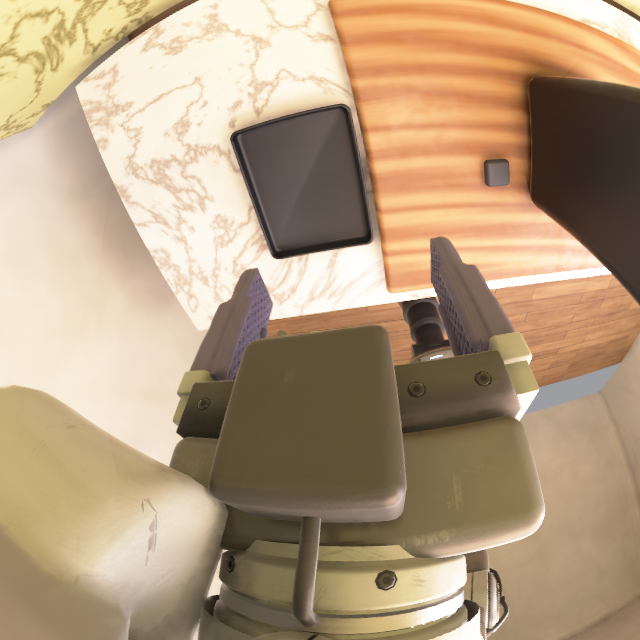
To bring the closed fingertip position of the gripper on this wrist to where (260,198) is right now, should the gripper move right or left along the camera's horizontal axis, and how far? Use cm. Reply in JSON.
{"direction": "left", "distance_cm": 12.3}

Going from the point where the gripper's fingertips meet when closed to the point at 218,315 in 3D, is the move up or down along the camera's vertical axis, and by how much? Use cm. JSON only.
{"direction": "down", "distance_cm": 2.4}

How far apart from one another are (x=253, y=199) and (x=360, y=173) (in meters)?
0.190

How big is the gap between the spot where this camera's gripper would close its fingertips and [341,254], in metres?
0.419

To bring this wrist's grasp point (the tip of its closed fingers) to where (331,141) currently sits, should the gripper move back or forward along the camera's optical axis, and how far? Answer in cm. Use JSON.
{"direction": "forward", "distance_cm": 24.9}

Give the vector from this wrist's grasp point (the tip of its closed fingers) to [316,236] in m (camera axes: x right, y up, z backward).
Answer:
(-0.021, 0.134, -0.375)

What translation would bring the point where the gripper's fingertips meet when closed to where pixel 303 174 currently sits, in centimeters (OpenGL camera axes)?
(-4.3, 22.5, -29.2)

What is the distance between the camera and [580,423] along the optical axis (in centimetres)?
239.7

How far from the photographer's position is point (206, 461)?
63mm

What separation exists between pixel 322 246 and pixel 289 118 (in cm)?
24.9

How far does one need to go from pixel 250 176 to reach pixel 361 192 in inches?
7.84

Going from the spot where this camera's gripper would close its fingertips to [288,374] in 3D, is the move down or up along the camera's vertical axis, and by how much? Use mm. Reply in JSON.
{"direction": "down", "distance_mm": 37}

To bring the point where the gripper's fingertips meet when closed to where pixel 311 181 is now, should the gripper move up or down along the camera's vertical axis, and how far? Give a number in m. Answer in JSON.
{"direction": "up", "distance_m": 0.215}

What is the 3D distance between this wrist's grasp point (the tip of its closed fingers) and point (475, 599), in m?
0.359

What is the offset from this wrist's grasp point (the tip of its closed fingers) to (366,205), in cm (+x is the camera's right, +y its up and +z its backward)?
(6.6, 17.1, -30.3)

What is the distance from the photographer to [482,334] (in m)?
0.084

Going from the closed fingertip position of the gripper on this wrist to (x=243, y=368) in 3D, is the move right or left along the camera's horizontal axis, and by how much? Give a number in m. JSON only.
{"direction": "left", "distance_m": 0.030}

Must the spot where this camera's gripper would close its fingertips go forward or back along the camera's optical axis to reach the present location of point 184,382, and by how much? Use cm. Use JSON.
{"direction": "back", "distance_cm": 5.6}

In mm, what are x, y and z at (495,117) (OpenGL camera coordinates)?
(289, 333, -319)

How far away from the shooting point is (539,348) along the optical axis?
1998 mm
